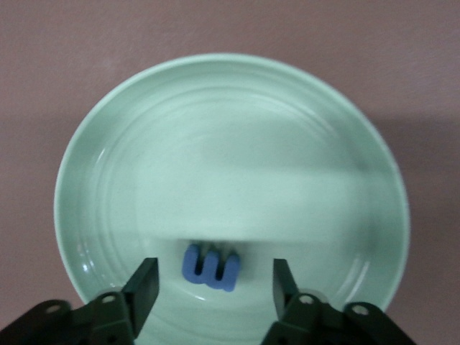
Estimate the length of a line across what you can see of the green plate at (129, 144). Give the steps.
True size ~ 19.1 cm
Edges: (54, 199), (407, 199)
Size in the image = 407 - 54 = 353 px
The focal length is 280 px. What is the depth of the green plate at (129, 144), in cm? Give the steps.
Distance from the camera = focal length * true size / size in the image = 280 * 19.1 / 353 = 15.2 cm
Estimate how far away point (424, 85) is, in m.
0.151
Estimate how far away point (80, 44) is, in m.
0.166
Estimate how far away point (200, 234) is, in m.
0.181
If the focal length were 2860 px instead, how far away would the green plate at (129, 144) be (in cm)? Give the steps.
Distance from the camera = focal length * true size / size in the image = 2860 * 19.1 / 353 = 154.7 cm
